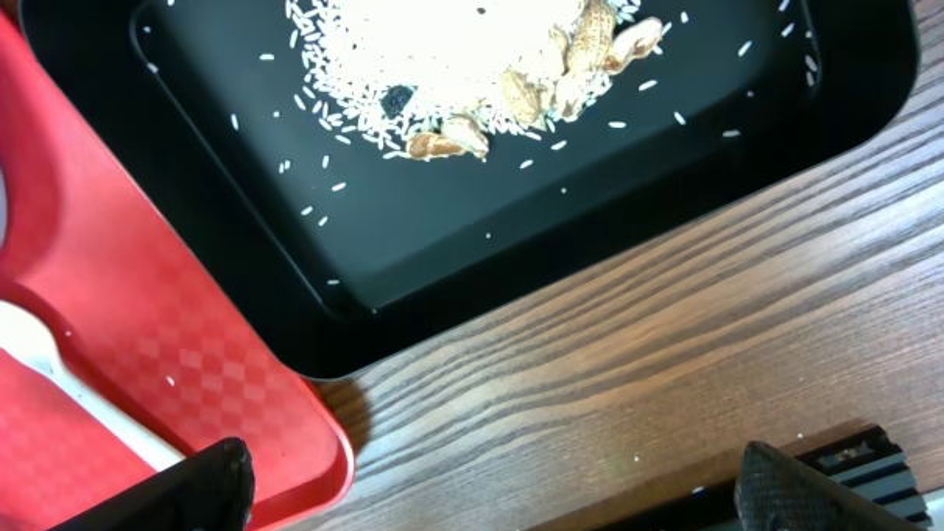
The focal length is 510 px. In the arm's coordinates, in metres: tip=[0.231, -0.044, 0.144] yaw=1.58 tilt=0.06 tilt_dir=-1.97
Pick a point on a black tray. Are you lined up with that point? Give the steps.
Black tray: pixel (455, 232)
Where the gripper would land: (512, 224)
Error right in the image ≈ -0.026 m
Error up in the image ≈ -0.005 m
Image right, in the arm's axes = (cos(yaw), sin(yaw)) = (cos(1.58), sin(1.58)) = (-0.009, 1.000)
Image up, in the arm's axes = (-sin(yaw), cos(yaw)) = (-1.000, -0.009)
Move = error right × image right + error up × image up = -0.026 × (-0.009, 1.000) + (-0.005) × (-1.000, -0.009) = (0.005, -0.026) m
Target = tip + move = (0.231, -0.044) + (0.005, -0.026) = (0.236, -0.070) m
Length of the move = √(0.005² + (-0.026)²) = 0.026 m
Lined up (within 0.02 m)? 0.026 ≥ 0.02, so no
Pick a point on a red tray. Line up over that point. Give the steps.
Red tray: pixel (102, 271)
Where the gripper would land: (512, 224)
Error right in the image ≈ -0.214 m
Error up in the image ≈ -0.031 m
Image right, in the arm's axes = (cos(yaw), sin(yaw)) = (cos(1.58), sin(1.58)) = (-0.009, 1.000)
Image up, in the arm's axes = (-sin(yaw), cos(yaw)) = (-1.000, -0.009)
Move = error right × image right + error up × image up = -0.214 × (-0.009, 1.000) + (-0.031) × (-1.000, -0.009) = (0.033, -0.214) m
Target = tip + move = (0.231, -0.044) + (0.033, -0.214) = (0.264, -0.258) m
Length of the move = √(0.033² + (-0.214)²) = 0.217 m
Lined up before moving (within 0.02 m)? 0.217 ≥ 0.02, so no
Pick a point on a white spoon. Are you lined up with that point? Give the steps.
White spoon: pixel (25, 335)
Where the gripper would land: (512, 224)
Error right in the image ≈ -0.263 m
Error up in the image ≈ -0.067 m
Image right, in the arm's axes = (cos(yaw), sin(yaw)) = (cos(1.58), sin(1.58)) = (-0.009, 1.000)
Image up, in the arm's axes = (-sin(yaw), cos(yaw)) = (-1.000, -0.009)
Move = error right × image right + error up × image up = -0.263 × (-0.009, 1.000) + (-0.067) × (-1.000, -0.009) = (0.069, -0.262) m
Target = tip + move = (0.231, -0.044) + (0.069, -0.262) = (0.300, -0.306) m
Length of the move = √(0.069² + (-0.262)²) = 0.271 m
Lined up (within 0.02 m)? 0.271 ≥ 0.02, so no
